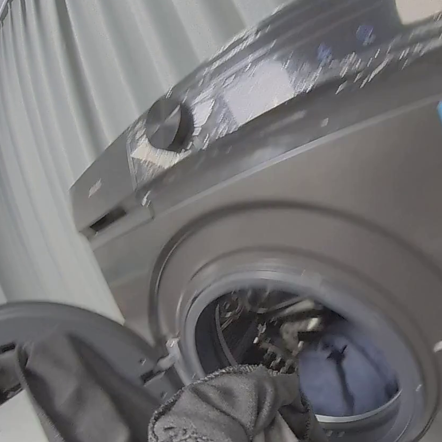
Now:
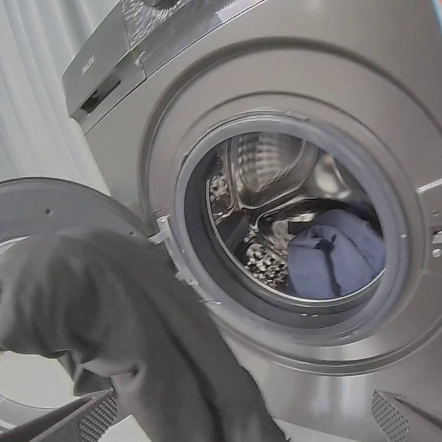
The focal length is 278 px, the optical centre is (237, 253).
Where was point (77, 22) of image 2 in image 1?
[89, 118]
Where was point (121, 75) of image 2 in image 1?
[128, 207]
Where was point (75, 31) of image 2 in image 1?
[88, 127]
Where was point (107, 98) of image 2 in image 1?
[114, 223]
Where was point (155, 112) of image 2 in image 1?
[163, 251]
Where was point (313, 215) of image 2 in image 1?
[322, 320]
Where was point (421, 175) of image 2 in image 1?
[437, 333]
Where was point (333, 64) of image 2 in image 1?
[346, 228]
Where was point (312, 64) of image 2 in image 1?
[325, 226]
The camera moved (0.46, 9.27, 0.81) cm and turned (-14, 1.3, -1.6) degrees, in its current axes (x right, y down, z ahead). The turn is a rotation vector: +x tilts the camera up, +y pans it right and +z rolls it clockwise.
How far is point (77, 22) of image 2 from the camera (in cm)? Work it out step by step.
Same point in image 1: (89, 118)
Lens distortion: too large to triangulate
Depth ≈ 86.2 cm
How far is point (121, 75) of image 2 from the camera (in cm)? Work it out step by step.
Same point in image 1: (128, 207)
Lens distortion: too large to triangulate
Depth ≈ 31.5 cm
